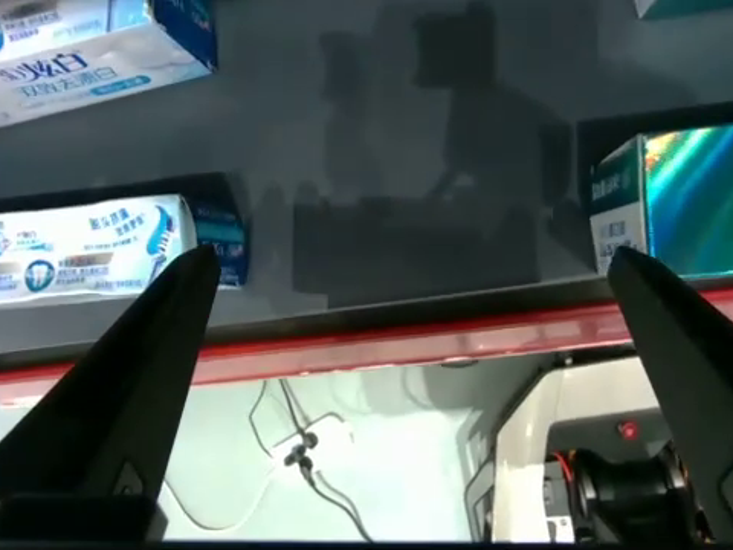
**Question:** At what distance from the camera does the spot at column 353, row 492 appear?
**Answer:** 112.6 centimetres

**Question:** The spot at column 461, row 174 and the spot at column 223, row 430: which of them is farther from the lens?
**Answer:** the spot at column 223, row 430

**Question:** Depth reading at the white toothpaste box at column 45, row 263?
**Answer:** 18.4 centimetres

